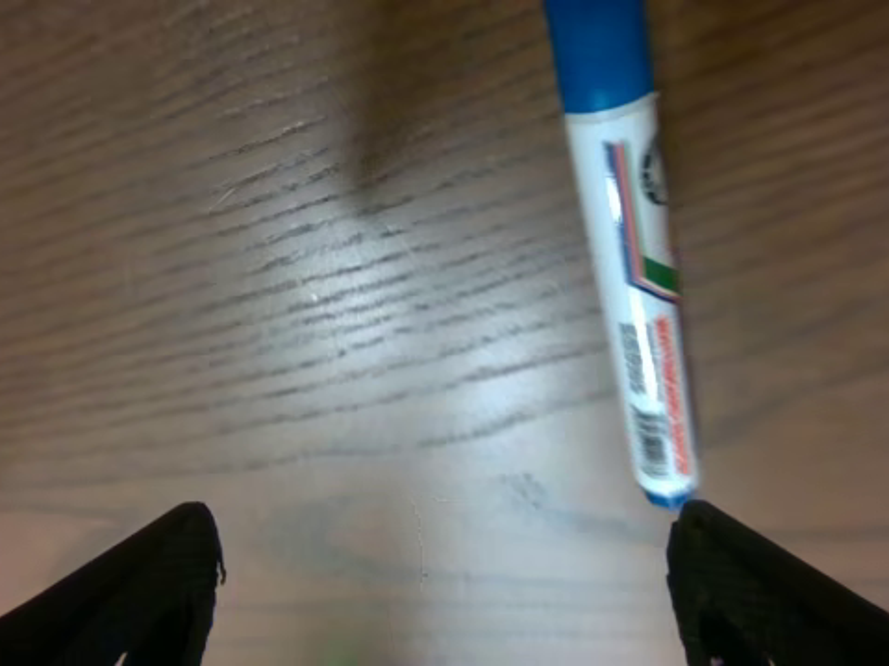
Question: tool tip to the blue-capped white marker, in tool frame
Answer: 3.9 centimetres to the right, 3.1 centimetres up and 3.5 centimetres forward.

